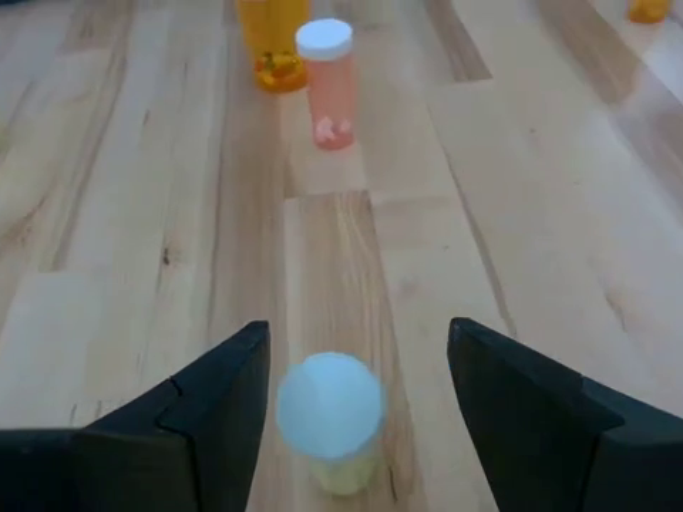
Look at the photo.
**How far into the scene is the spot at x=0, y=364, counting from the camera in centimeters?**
19.0 cm

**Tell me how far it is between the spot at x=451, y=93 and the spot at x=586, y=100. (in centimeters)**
7.5 cm

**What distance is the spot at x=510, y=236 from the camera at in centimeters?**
21.4 cm

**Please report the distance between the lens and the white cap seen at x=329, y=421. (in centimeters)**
10.9 cm

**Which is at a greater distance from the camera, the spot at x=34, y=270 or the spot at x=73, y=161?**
The spot at x=73, y=161

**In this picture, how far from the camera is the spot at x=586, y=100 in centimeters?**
26.8 cm

